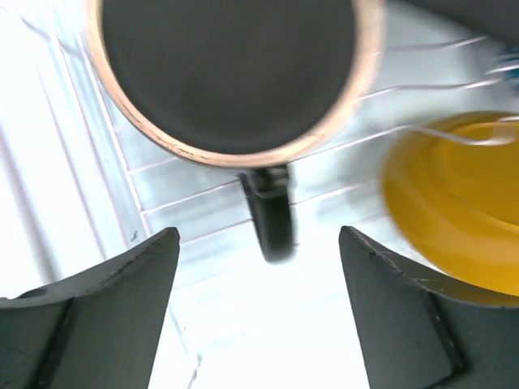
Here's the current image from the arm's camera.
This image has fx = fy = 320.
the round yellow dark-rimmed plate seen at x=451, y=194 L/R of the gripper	Right
